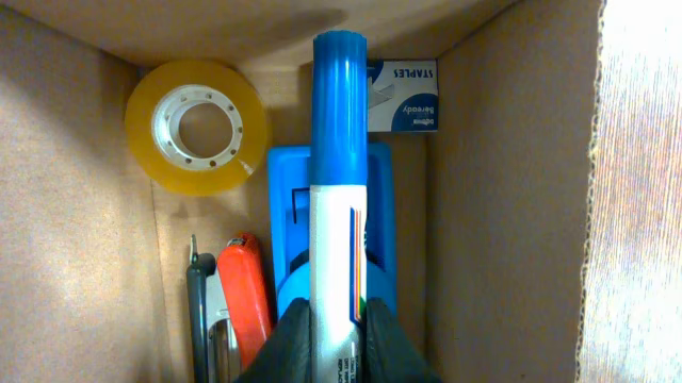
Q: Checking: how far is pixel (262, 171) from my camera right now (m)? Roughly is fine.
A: around 0.16 m
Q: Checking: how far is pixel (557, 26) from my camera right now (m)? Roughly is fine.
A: around 0.08 m
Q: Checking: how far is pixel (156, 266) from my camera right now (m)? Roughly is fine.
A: around 0.16 m
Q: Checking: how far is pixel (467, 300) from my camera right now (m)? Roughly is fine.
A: around 0.13 m
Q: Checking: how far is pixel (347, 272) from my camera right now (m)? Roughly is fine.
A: around 0.08 m
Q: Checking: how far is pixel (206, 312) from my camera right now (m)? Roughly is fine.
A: around 0.15 m
